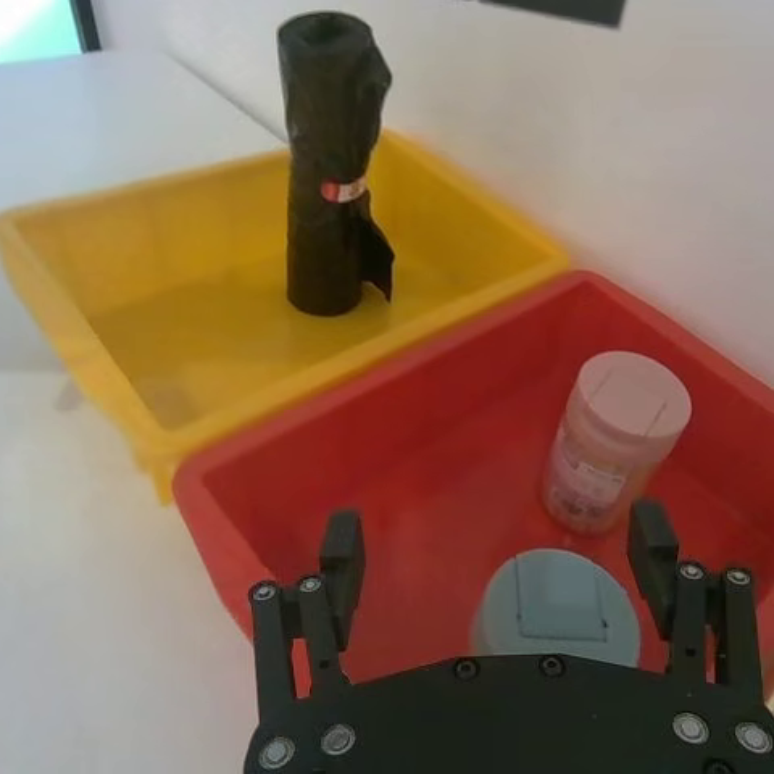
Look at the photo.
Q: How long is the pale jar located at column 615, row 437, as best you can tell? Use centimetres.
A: It's about 8.9 cm long.
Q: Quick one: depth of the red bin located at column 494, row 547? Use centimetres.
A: The camera is 30.0 cm from the red bin located at column 494, row 547.
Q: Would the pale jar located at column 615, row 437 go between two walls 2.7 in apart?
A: Yes
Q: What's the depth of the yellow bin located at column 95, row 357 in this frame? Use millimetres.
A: Estimated at 247 mm.
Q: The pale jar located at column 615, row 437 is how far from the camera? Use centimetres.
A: Its depth is about 26.0 cm.
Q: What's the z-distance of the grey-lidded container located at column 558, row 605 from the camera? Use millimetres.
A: Approximately 195 mm.
